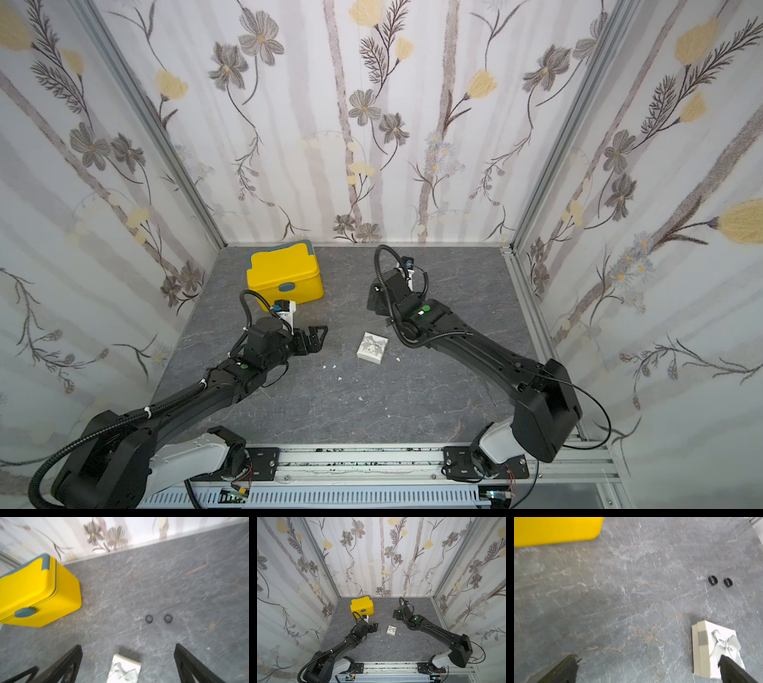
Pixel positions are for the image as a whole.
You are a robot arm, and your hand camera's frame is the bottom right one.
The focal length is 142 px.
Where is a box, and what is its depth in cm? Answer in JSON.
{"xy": [716, 647], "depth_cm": 21.1}
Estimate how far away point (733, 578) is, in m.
0.382
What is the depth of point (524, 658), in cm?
14.4
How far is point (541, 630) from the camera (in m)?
0.159
